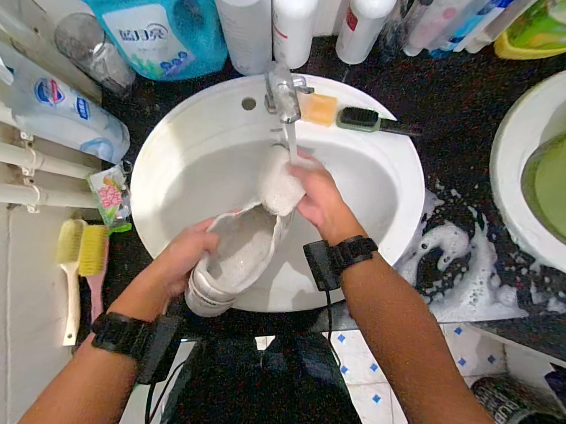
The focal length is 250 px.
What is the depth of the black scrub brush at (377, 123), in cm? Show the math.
Edge pixels: (336, 118), (421, 131)
True size across the line of sight ~ 16.1 cm
Size in pixels = sqrt((421 - 336)**2 + (131 - 118)**2) = 86 px
Distance from the camera = focal length * true size / size in pixels = 250 * 16.1 / 86 = 46.8 cm
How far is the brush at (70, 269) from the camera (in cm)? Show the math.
Edge pixels: (73, 219), (64, 346)
True size across the line of sight ~ 22.5 cm
Size in pixels = sqrt((73 - 64)**2 + (346 - 219)**2) = 127 px
Distance from the camera = focal length * true size / size in pixels = 250 * 22.5 / 127 = 44.3 cm
